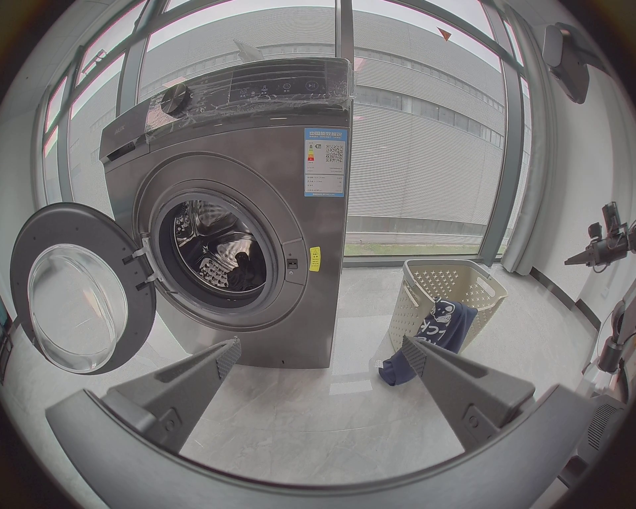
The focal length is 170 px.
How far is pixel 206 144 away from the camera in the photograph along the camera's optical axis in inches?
9.05

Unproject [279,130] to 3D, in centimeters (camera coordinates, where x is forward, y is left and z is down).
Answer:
(22.8, 5.8, -19.1)

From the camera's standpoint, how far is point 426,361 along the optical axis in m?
0.069

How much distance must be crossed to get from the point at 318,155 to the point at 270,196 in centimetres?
10.6

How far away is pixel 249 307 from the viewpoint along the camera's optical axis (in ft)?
1.339

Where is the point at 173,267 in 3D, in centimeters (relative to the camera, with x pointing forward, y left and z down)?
(38.2, 38.8, 3.6)

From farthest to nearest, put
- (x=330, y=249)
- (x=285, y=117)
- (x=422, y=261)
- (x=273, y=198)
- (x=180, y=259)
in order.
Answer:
(x=422, y=261) > (x=180, y=259) > (x=330, y=249) > (x=273, y=198) > (x=285, y=117)

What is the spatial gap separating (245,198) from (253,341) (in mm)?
412

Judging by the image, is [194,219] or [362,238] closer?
[194,219]

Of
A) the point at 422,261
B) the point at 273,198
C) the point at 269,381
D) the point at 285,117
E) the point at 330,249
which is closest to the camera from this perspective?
the point at 285,117

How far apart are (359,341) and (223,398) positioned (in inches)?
22.73

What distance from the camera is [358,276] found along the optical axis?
111.3 centimetres

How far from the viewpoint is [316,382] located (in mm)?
527

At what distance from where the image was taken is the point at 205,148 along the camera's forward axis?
0.234 m

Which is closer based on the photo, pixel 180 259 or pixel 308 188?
pixel 308 188

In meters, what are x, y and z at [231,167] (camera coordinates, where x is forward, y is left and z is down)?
(0.258, 0.148, -0.148)

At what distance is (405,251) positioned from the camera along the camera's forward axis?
4.164ft

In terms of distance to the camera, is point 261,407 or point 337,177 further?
point 261,407

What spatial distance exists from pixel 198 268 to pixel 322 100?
2.198 feet

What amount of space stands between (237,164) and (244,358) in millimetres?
599

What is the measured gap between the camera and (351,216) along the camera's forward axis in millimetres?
1113

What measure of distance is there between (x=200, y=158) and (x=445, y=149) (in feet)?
4.509

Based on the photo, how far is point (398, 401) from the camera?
44.2 centimetres
